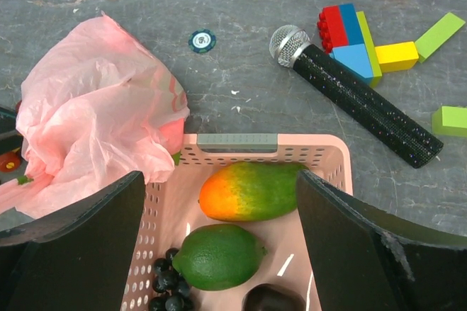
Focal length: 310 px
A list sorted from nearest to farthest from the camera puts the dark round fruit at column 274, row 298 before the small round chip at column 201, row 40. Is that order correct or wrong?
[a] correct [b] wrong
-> a
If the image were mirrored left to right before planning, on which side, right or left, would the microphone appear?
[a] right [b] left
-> b
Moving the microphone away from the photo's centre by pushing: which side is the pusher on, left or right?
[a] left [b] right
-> a
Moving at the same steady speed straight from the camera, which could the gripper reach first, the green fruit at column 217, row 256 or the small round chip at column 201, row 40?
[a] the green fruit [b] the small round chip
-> a
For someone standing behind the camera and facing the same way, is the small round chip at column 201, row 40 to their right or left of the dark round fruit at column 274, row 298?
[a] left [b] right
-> a
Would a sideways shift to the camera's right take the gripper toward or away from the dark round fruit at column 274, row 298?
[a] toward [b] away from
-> a
